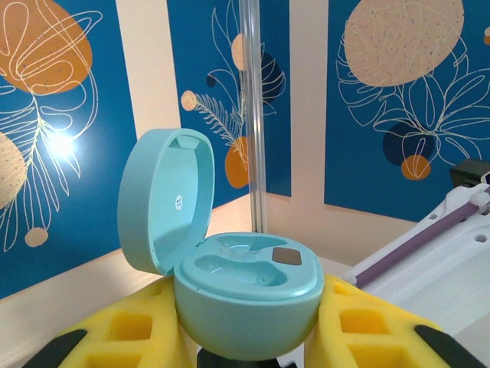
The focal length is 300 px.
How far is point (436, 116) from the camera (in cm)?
64.7
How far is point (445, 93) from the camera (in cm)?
62.7
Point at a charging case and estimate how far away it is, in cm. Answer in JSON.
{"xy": [249, 287], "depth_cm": 6.6}
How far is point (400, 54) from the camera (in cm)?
66.5
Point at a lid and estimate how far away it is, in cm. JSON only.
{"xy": [167, 182], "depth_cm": 9.2}
